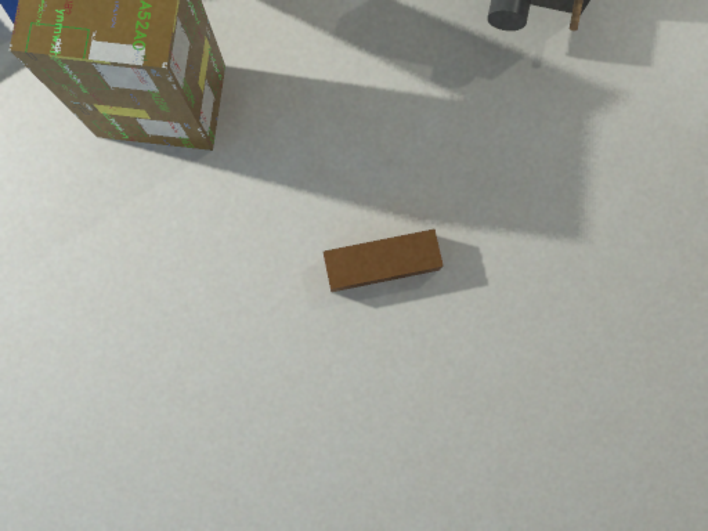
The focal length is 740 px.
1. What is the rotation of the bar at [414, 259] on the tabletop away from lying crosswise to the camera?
Approximately 12 deg.
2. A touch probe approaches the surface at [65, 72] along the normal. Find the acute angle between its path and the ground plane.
Approximately 0 deg.
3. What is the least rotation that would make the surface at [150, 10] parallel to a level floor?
Approximately 0 deg.
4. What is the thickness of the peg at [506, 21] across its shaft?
Approximately 33 mm.
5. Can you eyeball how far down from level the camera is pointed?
Approximately 81 deg.
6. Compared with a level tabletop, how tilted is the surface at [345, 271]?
Approximately 0 deg.
